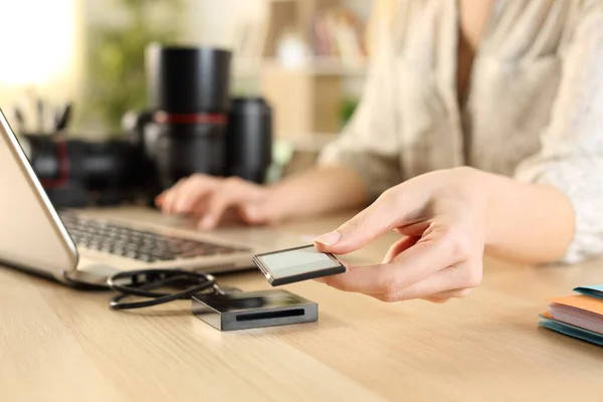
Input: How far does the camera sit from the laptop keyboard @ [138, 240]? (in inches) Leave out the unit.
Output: 35.5
